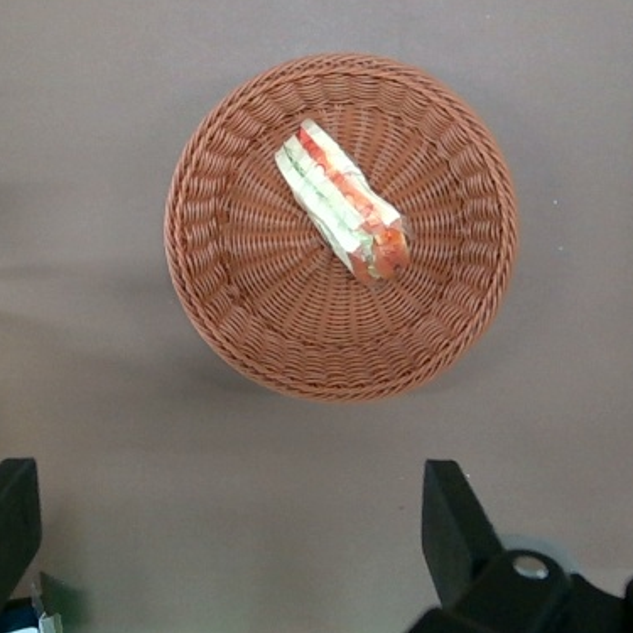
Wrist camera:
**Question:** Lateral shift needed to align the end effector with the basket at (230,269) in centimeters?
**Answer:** left 3.5

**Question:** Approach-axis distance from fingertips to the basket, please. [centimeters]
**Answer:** 43.9

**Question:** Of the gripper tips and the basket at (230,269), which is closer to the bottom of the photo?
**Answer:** the gripper tips

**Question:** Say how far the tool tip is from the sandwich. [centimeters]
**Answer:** 35.7

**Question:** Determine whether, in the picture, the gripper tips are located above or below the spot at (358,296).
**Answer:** below

